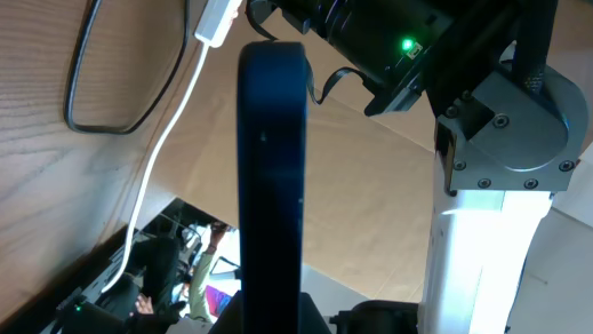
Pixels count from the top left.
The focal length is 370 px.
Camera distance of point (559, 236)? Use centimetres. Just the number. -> 335.4
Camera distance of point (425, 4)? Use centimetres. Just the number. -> 18.1
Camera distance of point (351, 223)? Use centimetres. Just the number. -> 96.0
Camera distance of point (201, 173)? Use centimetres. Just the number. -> 95.7
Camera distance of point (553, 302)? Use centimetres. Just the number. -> 342.0
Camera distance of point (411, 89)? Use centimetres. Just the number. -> 19.8
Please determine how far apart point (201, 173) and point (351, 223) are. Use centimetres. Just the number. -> 40.8
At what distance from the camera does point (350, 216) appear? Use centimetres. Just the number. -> 95.6
